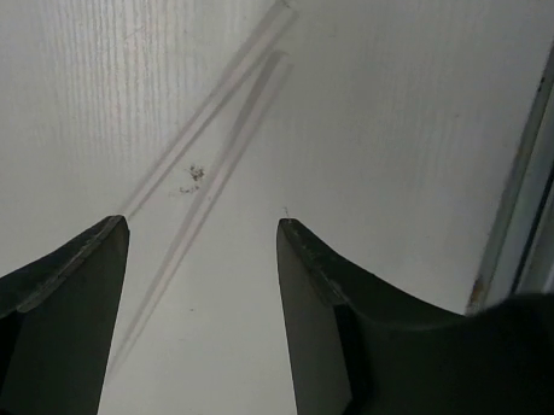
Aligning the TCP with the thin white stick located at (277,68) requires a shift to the right.
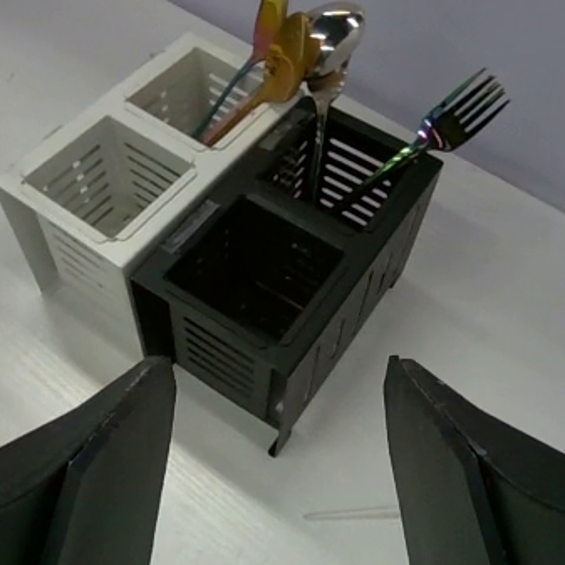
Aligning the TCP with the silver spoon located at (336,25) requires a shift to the right.
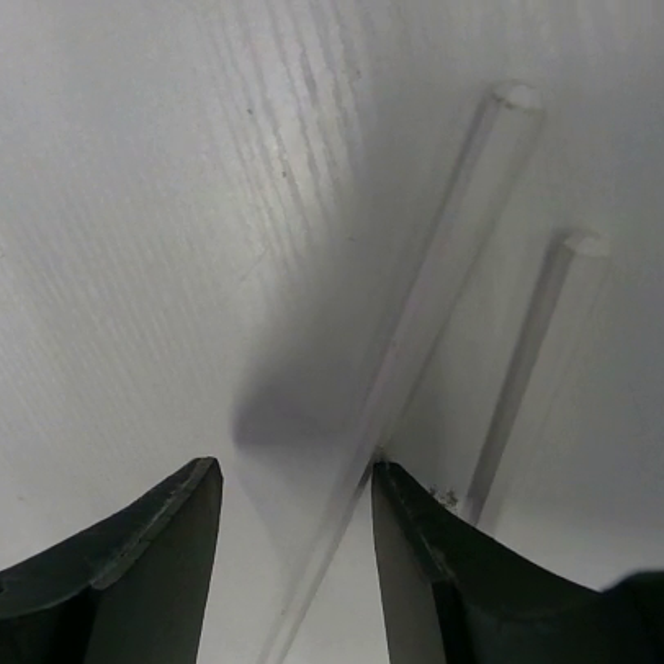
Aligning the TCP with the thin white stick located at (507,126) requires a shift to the right.
